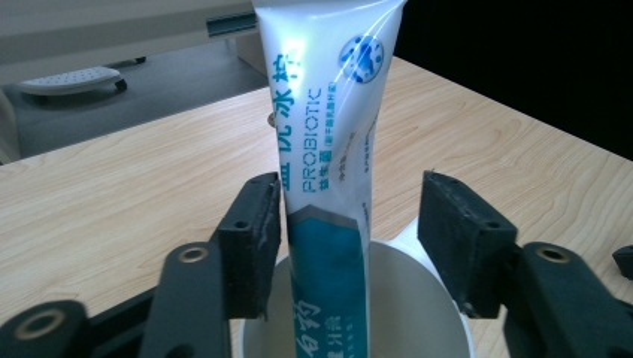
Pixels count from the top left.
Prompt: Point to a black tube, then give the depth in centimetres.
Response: I can't see the black tube here.

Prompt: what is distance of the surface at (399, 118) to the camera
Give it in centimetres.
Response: The camera is 38.5 cm from the surface at (399, 118).

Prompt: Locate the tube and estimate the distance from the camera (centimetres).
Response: (329, 149), 7.9 cm

